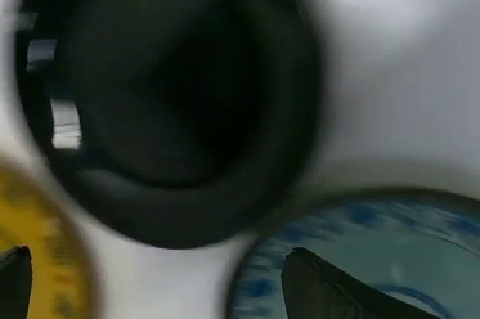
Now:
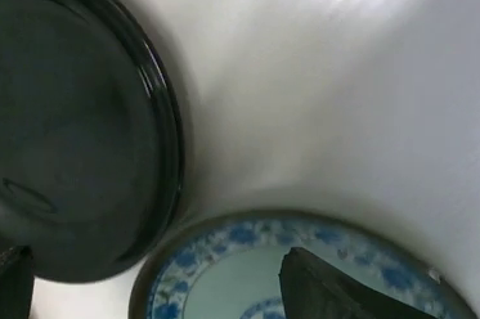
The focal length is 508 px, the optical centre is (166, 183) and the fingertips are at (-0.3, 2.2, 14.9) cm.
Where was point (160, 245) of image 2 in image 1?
[269, 216]
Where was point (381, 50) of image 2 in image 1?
out of view
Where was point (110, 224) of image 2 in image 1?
[211, 191]
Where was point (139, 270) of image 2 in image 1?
[239, 241]
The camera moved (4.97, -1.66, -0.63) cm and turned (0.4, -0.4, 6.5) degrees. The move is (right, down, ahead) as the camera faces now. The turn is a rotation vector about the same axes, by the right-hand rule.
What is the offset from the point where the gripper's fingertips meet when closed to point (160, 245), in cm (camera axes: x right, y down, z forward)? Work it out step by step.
Match in image 1: (269, 216)
Lens distortion: small
Without the rotation = (269, 216) rotated by (-0.4, 0.4, -6.5) degrees = (276, 208)
Disparity in x = 276 − 160 = 116 px
Pixels from centre = 276 − 166 = 110 px
Depth = (focal length × move right − pixels from centre × move ahead) / disparity = (508 × 4.97 − 110 × (-0.63)) / 116 = (2524.76 − (-69.3)) / 116 = 2594.06 / 116 = 22.4 cm
Right of the camera = (x − centre x) × depth / focal length = (160 − 166) × 22.4 / 508 = -0.3 cm
Down from the camera = (y − centre y) × depth / focal length = (245 − 183) × 22.4 / 508 = 2.7 cm
Offset = (right, down, depth) − fingertips = (-0.3, 2.7, 22.4) − (-0.3, 2.2, 14.9) = (0.0, 0.5, 7.5) cm
Between the fingers? no
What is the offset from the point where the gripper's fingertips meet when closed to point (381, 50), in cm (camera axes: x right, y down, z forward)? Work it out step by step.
Match in image 1: out of view, so can't triangulate
Estimated depth ≈ 16.6 cm
Right of the camera = (x − centre x) × depth / focal length = (381 − 166) × 16.6 / 508 = 7.0 cm
Down from the camera = (y − centre y) × depth / focal length = (50 − 183) × 16.6 / 508 = -4.3 cm
Offset = (right, down, depth) − fingertips = (7.0, -4.3, 16.6) − (-0.3, 2.2, 14.9) = (7.3, -6.5, 1.7) cm
Between the fingers? no
